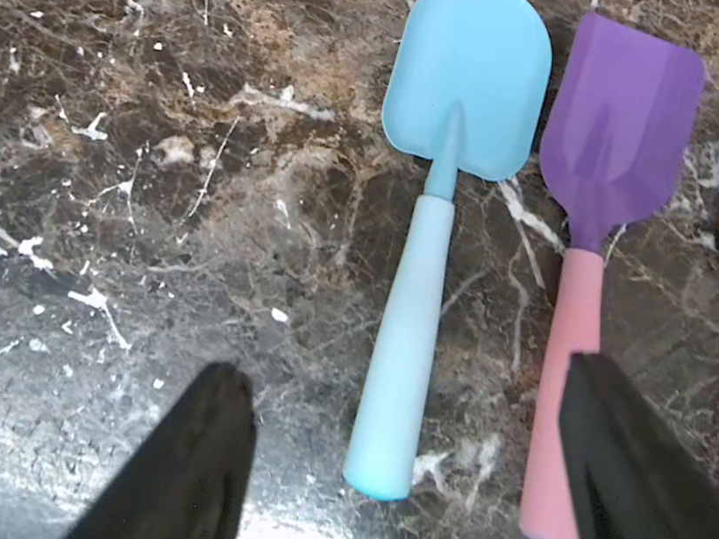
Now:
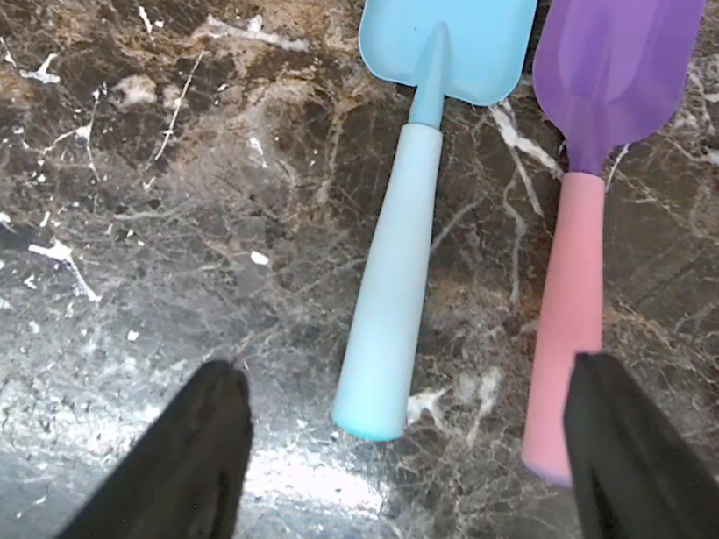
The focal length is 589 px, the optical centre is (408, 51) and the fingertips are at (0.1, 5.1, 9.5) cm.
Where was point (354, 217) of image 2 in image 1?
[369, 280]
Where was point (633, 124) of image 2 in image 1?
[631, 205]
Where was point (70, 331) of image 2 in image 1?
[100, 377]
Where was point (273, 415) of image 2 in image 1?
[284, 469]
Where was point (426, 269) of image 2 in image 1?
[435, 333]
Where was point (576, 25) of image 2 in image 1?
[581, 109]
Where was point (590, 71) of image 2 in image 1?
[593, 153]
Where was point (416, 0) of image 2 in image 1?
[436, 79]
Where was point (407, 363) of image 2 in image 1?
[414, 424]
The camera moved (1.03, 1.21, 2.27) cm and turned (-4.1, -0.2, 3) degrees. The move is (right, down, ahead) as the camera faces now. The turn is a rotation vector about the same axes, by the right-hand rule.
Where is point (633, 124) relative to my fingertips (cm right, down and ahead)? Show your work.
Same point in image 1: (631, 205)
Lens distortion: small, but non-square pixels can throw off triangulation
Estimated depth ~ 25.7 cm
Right of the camera ~ 9.8 cm
Down from the camera ~ 3.0 cm
From the fingertips = (right, down, depth) - fingertips = (9.8, 3.0, 25.7) - (0.1, 5.1, 9.5) = (9.7, -2.1, 16.2) cm
Would closing now pinch that exact spot? no
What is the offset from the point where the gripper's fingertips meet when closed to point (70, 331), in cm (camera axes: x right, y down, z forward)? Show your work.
Same point in image 1: (100, 377)
Lens distortion: small
With the camera's turn undone = (100, 377) rotated by (4.1, 0.2, -3) degrees = (130, 338)
Shift in x = 130 - 70 = 60 px
Pixels from centre = 130 - 408 = -278 px
Depth = (focal length * move right - pixels from centre * move ahead) / shift = (589 * 1.03 - (-278) * 2.27) / 60 = (606.67 - (-631.06)) / 60 = 1237.73 / 60 = 20.6 cm
Right of the camera ~ -11.8 cm
Down from the camera ~ 9.2 cm
From the fingertips = (right, down, depth) - fingertips = (-11.8, 9.2, 20.6) - (0.1, 5.1, 9.5) = (-11.9, 4.1, 11.1) cm
Would closing now pinch that exact spot? no
